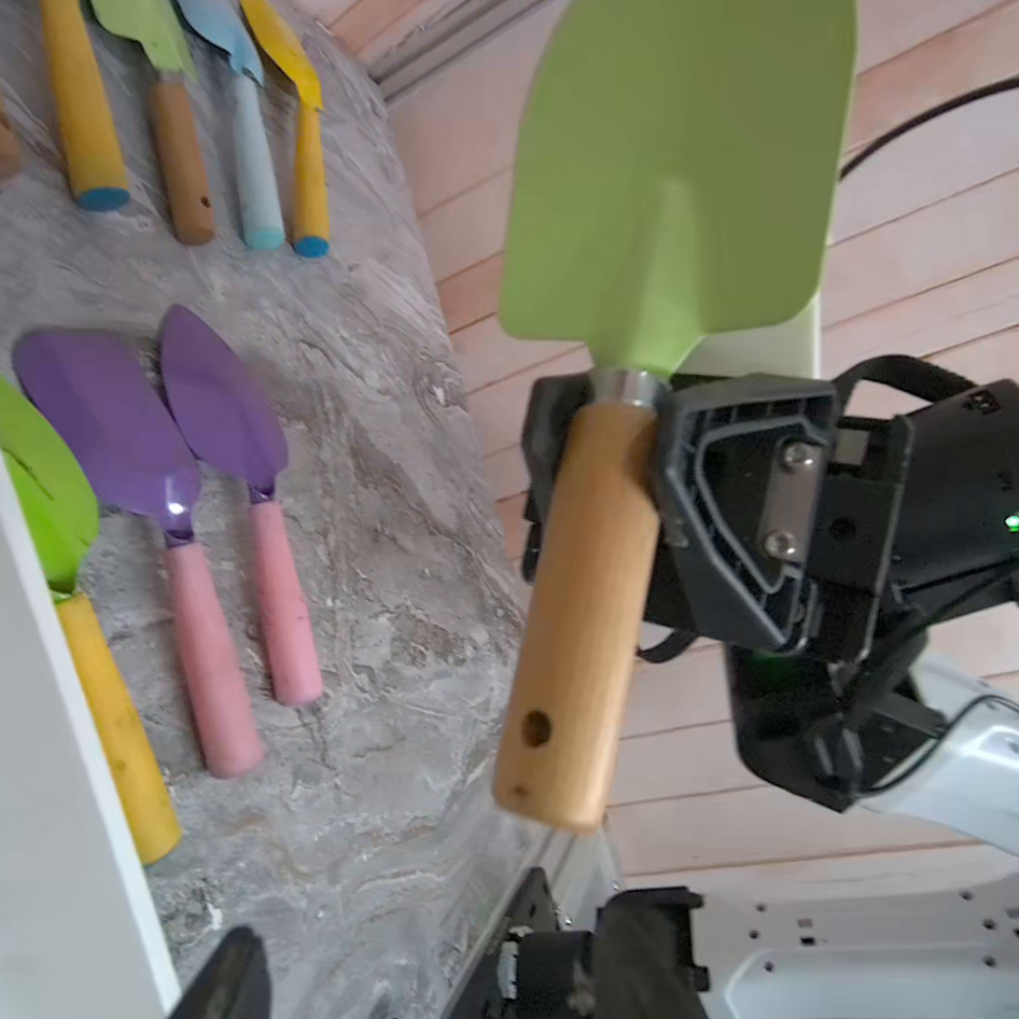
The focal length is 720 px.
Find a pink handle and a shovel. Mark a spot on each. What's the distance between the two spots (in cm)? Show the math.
Pink handle: at (231, 743), depth ~ 32.4 cm
Shovel: at (80, 371), depth ~ 30.8 cm
Offset in the image plane ~ 16.4 cm
Depth offset = 32.4 - 30.8 = 1.6 cm
Distance = sqrt(offset in the image plane**2 + depth offset**2) = sqrt(16.4**2 + 1.6**2) = 16.5 cm
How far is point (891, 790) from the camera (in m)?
0.29
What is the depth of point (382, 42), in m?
0.73
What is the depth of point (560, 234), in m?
0.18
